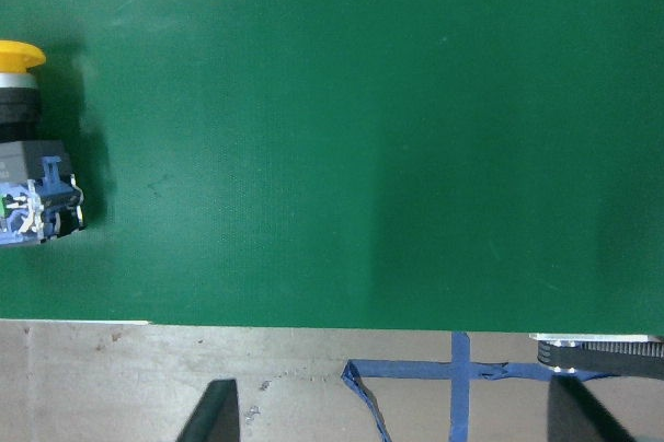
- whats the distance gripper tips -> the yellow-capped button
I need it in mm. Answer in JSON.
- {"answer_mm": 189}
